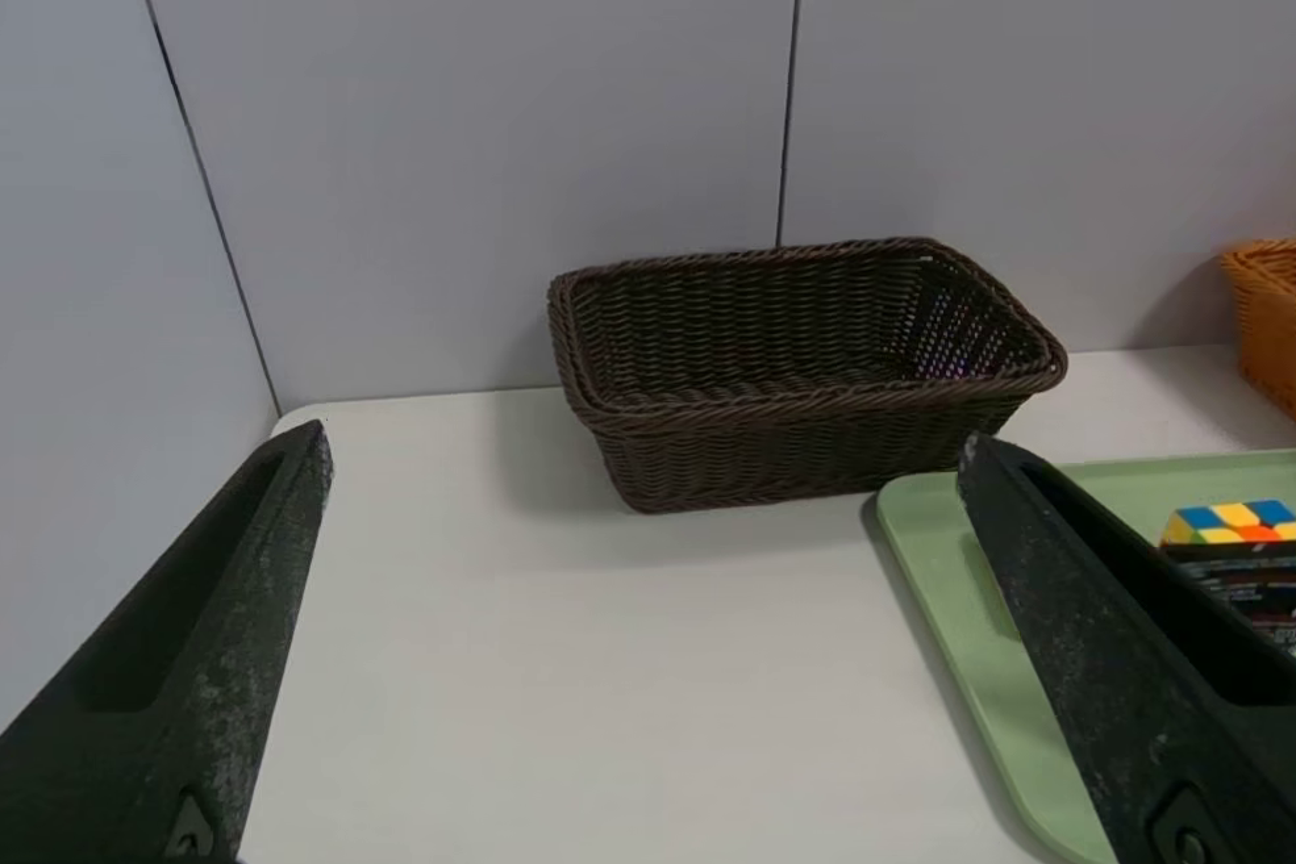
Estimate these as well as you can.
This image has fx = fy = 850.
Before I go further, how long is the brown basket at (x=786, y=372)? Best guess, 29.4 centimetres.
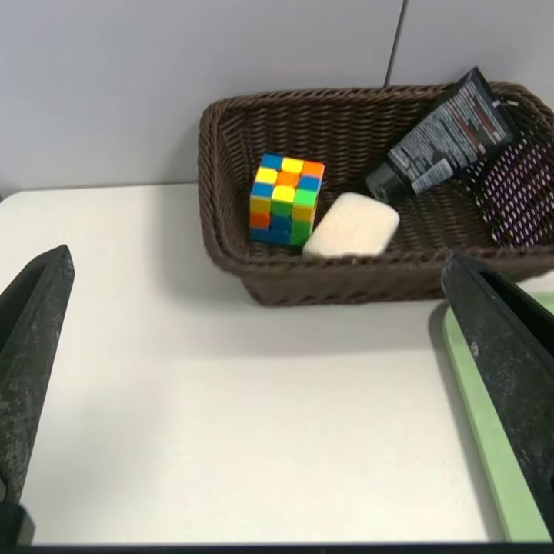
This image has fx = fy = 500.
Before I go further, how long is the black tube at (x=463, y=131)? Best guess, 12.4 centimetres.
